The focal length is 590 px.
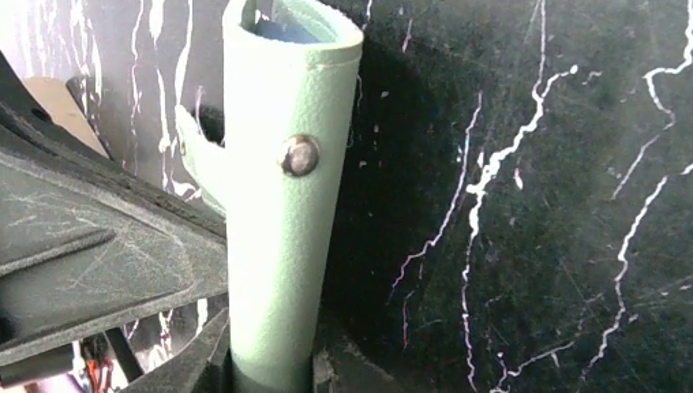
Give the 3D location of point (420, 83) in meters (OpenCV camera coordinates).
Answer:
(0.014, -0.021, 0.118)

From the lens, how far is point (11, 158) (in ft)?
0.47

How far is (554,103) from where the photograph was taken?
0.314 ft

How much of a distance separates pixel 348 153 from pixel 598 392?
7.2 cm

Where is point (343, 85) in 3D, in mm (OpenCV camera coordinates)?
(-1, -16, 88)

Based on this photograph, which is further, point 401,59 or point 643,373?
point 401,59

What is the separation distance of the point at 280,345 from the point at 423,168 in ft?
0.15

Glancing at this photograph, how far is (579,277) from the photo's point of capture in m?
0.10

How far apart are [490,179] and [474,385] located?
41 mm

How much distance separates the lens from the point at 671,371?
0.280ft

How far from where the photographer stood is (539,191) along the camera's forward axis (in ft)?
0.33

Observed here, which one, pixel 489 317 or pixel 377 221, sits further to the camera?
pixel 377 221

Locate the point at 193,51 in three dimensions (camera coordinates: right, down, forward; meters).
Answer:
(-0.051, -0.048, 0.198)

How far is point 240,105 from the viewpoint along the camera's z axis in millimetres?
87

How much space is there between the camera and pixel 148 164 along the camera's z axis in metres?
0.25

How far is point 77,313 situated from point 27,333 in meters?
0.02

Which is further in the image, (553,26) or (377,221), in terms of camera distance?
(377,221)

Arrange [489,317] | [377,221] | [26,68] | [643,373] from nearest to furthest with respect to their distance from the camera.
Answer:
1. [643,373]
2. [489,317]
3. [377,221]
4. [26,68]

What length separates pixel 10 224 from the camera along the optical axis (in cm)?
15.2

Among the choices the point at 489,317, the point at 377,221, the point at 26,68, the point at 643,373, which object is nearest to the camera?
the point at 643,373

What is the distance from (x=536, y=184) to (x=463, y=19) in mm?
32

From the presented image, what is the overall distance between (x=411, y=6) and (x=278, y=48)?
1.76 inches

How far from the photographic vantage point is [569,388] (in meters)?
0.10
